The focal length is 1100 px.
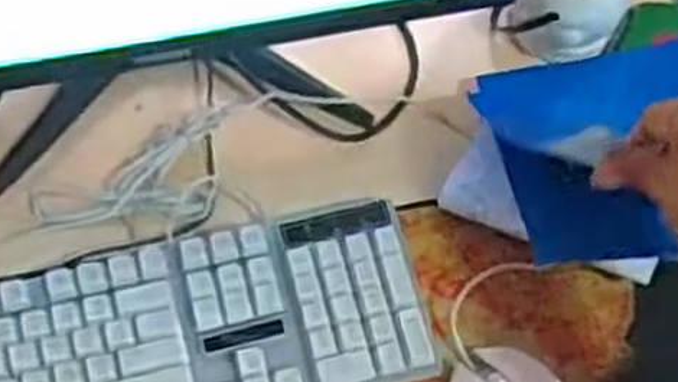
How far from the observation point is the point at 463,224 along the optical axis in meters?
0.734

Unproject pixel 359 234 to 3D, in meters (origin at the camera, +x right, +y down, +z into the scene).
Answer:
(0.014, 0.028, 0.708)

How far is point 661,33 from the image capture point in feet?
2.677

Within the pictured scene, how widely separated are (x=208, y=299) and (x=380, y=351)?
11.1 centimetres

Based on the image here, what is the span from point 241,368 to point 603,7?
1.121 feet

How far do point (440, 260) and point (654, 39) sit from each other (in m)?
0.249

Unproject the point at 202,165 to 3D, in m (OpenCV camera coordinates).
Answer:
(-0.090, -0.016, 0.757)

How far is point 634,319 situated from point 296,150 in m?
0.254

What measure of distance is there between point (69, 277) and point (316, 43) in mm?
239

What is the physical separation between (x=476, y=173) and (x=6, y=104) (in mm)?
322

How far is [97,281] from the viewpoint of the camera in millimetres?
699

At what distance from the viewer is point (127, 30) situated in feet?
2.232

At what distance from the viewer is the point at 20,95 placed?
782 mm

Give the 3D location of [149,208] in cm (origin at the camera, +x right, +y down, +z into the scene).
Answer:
(-12.3, 1.2, 73.9)

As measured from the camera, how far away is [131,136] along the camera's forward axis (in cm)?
78.7

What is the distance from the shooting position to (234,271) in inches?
27.47

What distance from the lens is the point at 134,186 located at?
2.447ft

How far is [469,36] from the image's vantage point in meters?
0.821
